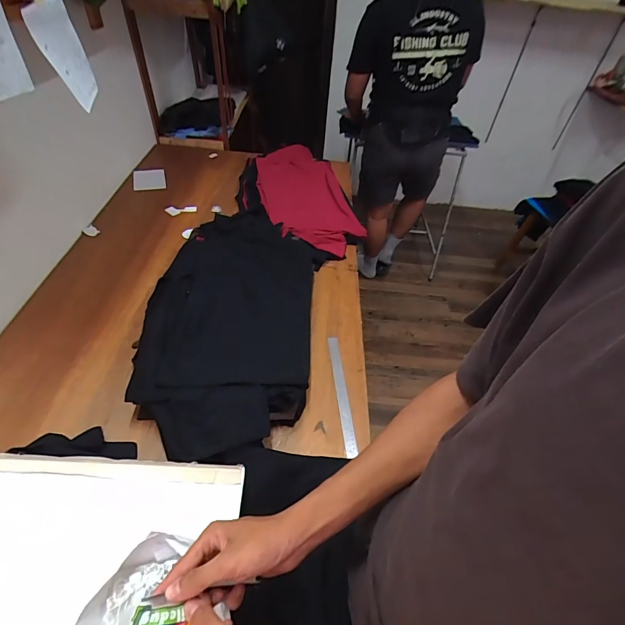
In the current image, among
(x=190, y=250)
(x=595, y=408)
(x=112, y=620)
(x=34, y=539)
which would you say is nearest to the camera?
(x=595, y=408)

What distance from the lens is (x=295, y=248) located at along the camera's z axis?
1088 millimetres

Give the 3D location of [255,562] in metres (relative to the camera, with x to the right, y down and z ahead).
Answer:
(-0.056, 0.244, 0.354)

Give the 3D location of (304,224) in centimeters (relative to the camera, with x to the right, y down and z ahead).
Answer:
(-2.7, -27.9, 115.3)

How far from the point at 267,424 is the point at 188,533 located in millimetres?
236

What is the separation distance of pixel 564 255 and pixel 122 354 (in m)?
0.868

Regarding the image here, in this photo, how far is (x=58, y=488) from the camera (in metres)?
0.516

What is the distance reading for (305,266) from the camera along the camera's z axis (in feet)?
3.589

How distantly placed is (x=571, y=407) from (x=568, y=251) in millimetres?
124

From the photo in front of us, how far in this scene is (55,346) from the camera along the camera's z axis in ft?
2.759

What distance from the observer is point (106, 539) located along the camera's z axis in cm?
49.6

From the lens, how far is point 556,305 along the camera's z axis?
269 millimetres

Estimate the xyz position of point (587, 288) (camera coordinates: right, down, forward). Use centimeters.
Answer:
(18.9, -1.7, 25.0)

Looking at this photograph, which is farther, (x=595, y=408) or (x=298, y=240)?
(x=298, y=240)

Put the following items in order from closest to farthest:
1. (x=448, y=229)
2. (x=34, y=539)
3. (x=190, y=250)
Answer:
(x=34, y=539), (x=190, y=250), (x=448, y=229)

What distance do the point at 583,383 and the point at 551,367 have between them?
1.02 inches

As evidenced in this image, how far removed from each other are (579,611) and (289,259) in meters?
0.945

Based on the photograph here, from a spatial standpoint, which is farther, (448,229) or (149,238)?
(448,229)

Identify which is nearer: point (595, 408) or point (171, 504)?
point (595, 408)

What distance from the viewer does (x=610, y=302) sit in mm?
229

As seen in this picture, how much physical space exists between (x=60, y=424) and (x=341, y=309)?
713mm

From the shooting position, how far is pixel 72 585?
46.4cm

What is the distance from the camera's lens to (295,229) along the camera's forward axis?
1132 millimetres
